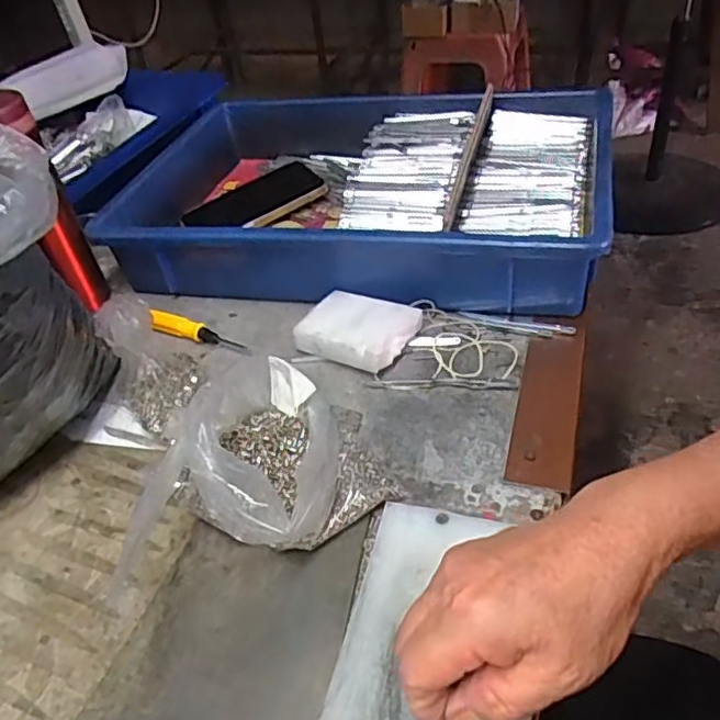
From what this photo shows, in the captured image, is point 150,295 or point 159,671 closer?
point 159,671

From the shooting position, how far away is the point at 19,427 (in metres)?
0.394

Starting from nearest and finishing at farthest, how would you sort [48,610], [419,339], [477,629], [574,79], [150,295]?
[477,629] < [48,610] < [419,339] < [150,295] < [574,79]

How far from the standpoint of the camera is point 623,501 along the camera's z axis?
0.867 ft

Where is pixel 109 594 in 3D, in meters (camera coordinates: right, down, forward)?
(-0.143, 0.134, 0.372)

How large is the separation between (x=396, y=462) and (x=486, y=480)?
0.058 meters

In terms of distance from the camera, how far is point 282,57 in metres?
2.247

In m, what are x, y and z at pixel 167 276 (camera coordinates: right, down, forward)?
(-0.168, -0.073, 0.568)

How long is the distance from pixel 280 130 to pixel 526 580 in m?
0.619

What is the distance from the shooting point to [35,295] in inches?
15.08

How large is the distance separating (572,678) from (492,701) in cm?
3.2

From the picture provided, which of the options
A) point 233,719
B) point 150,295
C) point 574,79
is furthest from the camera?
point 574,79

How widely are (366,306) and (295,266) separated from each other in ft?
0.228

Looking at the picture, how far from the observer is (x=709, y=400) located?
47.29 inches

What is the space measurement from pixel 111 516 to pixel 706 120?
1.997 metres

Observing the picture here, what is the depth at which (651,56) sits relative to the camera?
6.317ft

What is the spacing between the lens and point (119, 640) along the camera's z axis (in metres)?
0.351

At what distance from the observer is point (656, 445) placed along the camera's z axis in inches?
45.43

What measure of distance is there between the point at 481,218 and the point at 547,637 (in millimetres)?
356

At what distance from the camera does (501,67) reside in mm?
1561

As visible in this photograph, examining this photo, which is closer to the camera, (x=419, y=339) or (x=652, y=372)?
(x=419, y=339)

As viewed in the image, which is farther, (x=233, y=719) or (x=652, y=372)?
(x=652, y=372)

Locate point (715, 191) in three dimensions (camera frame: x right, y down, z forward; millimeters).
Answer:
(893, -424, 1635)
